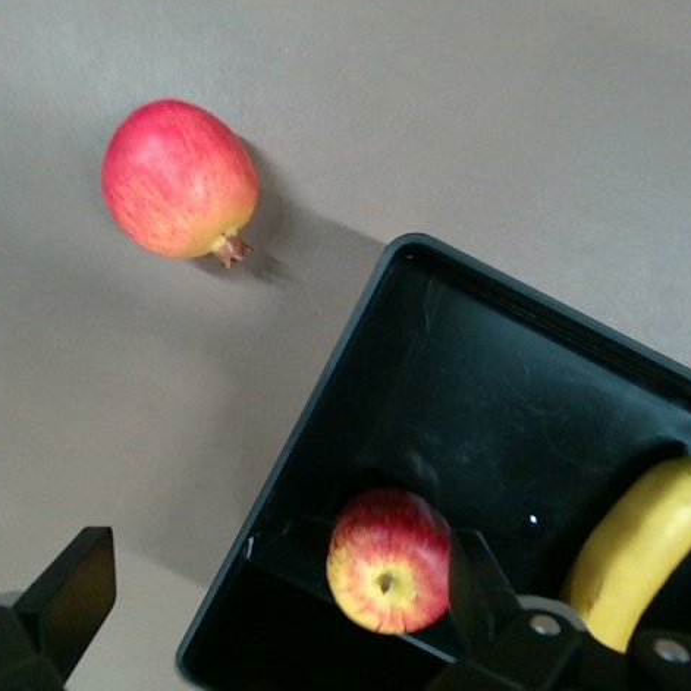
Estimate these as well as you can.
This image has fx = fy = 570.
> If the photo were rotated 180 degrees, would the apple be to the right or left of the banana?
right
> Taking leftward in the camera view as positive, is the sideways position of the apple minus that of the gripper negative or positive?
negative
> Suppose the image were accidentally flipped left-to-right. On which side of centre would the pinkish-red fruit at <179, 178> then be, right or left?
right
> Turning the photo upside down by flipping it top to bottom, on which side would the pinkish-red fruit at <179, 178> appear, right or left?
left
